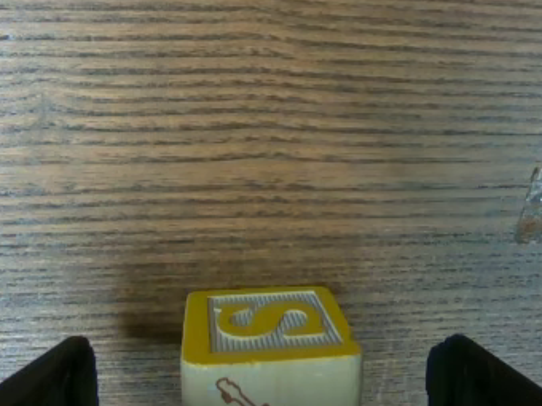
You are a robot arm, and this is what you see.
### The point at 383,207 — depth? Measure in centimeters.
approximately 11.1 cm

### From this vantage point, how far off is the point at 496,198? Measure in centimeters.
approximately 11.4 cm

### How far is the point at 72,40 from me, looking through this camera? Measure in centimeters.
approximately 9.6 cm

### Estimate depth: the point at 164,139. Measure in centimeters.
approximately 10.3 cm

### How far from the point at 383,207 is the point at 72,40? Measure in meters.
approximately 0.071 m

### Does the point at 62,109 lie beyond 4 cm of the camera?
yes

